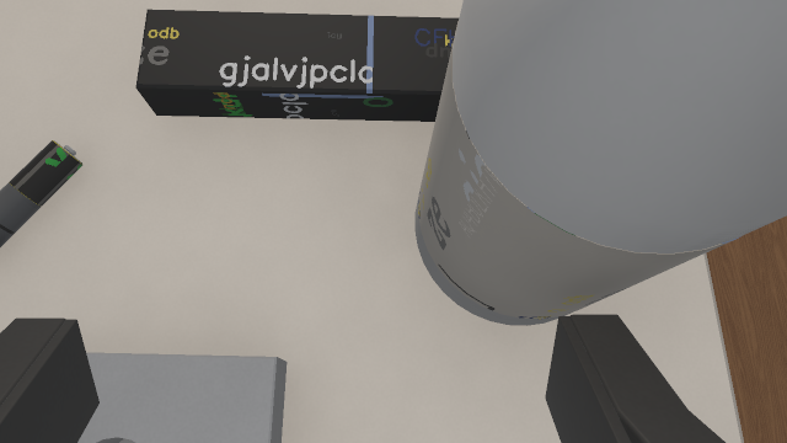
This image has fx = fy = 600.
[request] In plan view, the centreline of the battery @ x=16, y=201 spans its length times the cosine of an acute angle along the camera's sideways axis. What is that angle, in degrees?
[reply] 53
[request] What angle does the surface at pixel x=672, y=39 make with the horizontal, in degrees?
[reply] 60
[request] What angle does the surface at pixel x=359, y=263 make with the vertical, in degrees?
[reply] 90
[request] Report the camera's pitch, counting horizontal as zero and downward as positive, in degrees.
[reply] 73
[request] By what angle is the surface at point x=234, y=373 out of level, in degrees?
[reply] 0
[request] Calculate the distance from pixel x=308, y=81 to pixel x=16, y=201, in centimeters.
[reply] 9
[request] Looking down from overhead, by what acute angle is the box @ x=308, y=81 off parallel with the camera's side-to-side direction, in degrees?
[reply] 0
